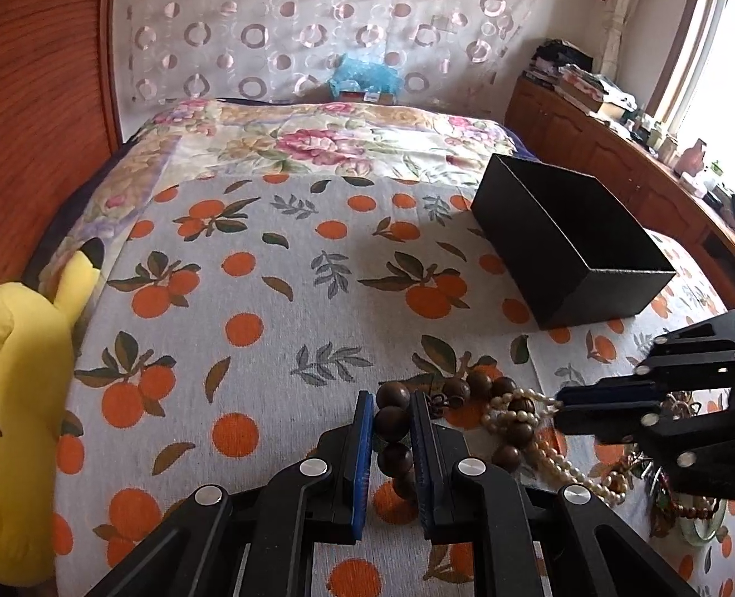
Prompt: Determine whether the surface at (510,148) is positioned farther from the camera than the surface at (396,97). Format: JSON
Response: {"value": false}

Prompt: Is it the surface at (625,261) or the surface at (557,139) that's farther from the camera? Format: JSON
Response: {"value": "surface at (557,139)"}

Prompt: How far into the scene is the surface at (679,247), counting from the camera in cm? Round it. Format: JSON
Response: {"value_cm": 35}

Prompt: Now find how far the surface at (557,139) is from the surface at (649,158). Give it in cm. Round it. Format: JSON
Response: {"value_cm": 61}

Prompt: What's the camera depth reading for the surface at (649,158) in cm? Round it. Format: JSON
Response: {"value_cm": 102}

Prompt: How far is the surface at (599,105) from me, looking through this camera in cm? Round it. Format: JSON
Response: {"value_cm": 121}

